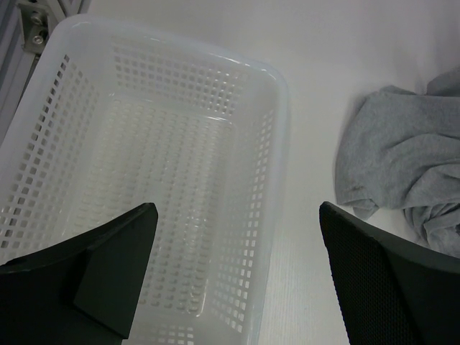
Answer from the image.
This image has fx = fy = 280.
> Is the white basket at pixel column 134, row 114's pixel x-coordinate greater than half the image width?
no
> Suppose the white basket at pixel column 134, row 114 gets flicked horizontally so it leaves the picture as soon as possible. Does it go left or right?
left
